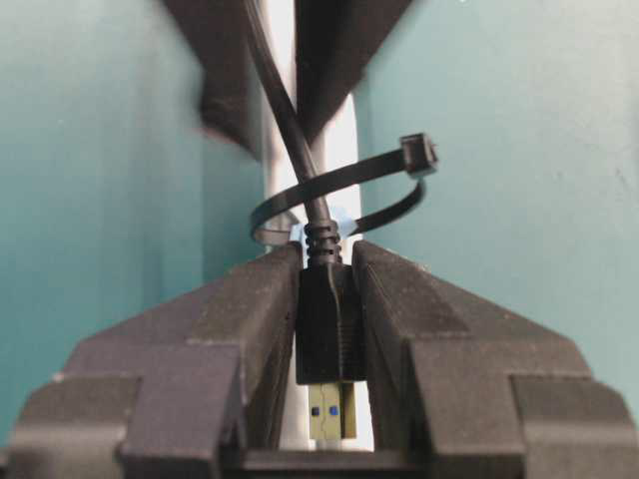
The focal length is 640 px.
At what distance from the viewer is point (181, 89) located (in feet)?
0.77

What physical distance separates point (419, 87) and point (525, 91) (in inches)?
1.68

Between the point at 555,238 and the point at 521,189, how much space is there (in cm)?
2.2

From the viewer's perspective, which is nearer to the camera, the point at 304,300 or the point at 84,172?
the point at 304,300

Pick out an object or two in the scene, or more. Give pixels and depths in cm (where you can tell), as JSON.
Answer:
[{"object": "wire", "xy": [325, 330]}, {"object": "silver aluminium frame bar", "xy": [339, 140], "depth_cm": 20.4}]

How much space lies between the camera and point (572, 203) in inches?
9.45

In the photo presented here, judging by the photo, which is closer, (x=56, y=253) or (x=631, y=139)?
(x=56, y=253)

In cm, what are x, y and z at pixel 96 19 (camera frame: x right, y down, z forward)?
(-7.9, -8.1, 23.6)

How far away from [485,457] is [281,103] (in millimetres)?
121

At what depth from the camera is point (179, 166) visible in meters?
0.23

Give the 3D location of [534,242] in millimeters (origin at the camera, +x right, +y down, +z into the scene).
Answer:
(84, 3, 235)

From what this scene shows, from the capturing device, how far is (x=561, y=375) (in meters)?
0.07

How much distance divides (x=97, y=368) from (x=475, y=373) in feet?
0.14

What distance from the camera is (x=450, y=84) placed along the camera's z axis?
0.805 feet

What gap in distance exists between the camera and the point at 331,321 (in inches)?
5.60

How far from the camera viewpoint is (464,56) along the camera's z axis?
248 millimetres

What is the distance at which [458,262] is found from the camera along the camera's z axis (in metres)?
0.23

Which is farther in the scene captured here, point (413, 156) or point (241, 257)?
point (241, 257)
